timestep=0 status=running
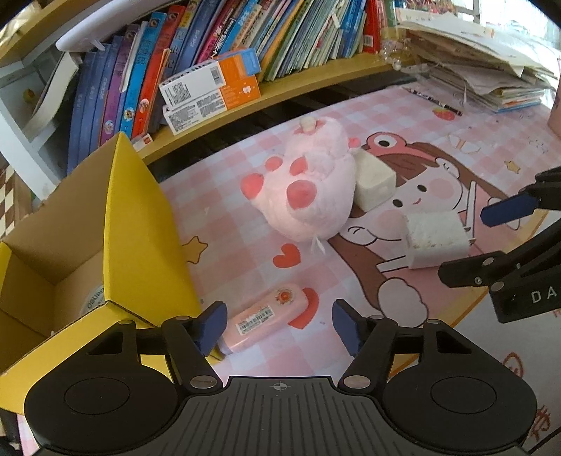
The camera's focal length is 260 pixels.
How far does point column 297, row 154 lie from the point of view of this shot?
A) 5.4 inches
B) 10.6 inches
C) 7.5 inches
C)
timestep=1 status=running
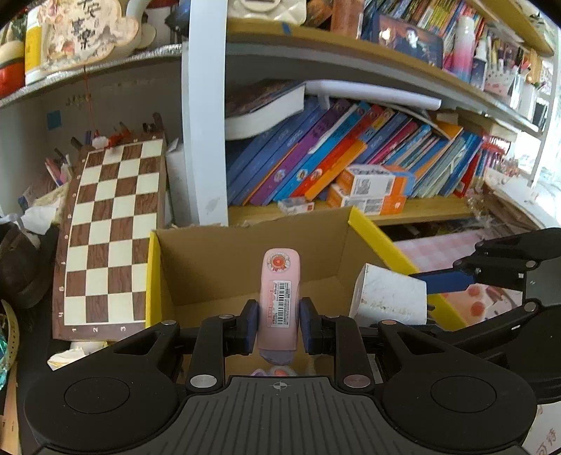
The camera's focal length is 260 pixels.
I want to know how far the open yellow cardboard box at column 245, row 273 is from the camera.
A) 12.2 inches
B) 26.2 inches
A)
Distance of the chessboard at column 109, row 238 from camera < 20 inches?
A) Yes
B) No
A)
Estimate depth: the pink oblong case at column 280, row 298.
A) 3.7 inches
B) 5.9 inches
B)
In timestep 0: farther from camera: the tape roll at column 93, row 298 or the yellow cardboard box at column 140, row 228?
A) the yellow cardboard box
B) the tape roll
B)
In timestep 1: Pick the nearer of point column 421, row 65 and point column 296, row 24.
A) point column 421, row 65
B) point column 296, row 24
B)
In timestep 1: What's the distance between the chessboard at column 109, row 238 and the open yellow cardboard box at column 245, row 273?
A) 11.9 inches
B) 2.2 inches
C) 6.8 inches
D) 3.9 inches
C)
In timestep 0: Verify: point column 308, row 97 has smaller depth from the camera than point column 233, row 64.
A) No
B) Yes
A)
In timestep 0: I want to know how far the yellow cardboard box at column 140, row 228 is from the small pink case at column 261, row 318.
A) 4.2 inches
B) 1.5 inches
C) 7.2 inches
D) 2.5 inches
A)
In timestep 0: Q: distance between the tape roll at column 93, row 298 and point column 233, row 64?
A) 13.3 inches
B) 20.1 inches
A)
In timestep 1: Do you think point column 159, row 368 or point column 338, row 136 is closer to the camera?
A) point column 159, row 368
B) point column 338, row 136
A)
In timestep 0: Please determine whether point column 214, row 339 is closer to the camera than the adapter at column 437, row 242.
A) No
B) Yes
B)
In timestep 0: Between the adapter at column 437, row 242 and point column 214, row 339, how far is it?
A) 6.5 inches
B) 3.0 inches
A)
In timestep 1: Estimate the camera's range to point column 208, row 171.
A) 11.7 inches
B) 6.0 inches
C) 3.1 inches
A)
